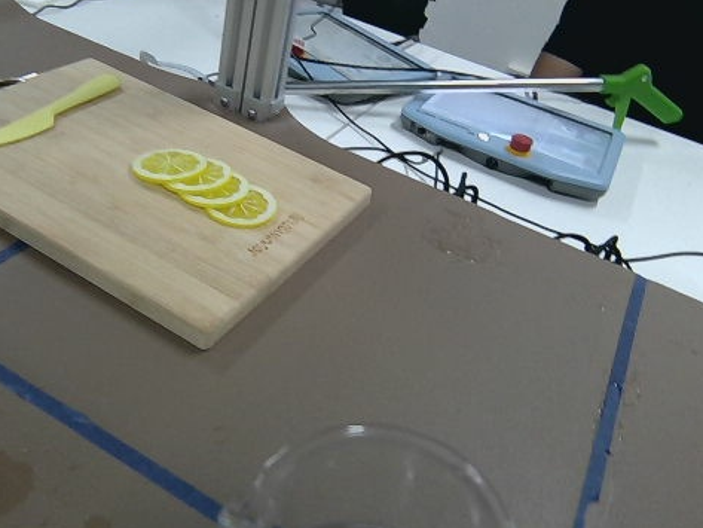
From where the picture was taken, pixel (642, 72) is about 1.063 meters away.
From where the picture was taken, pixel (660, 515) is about 0.413 meters away.
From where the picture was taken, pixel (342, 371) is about 0.443 meters away.
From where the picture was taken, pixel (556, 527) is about 0.390 meters away.
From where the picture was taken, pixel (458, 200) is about 0.651 meters away.
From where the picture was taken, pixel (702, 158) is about 1.151 meters away.
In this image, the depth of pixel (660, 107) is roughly 1.112 meters.
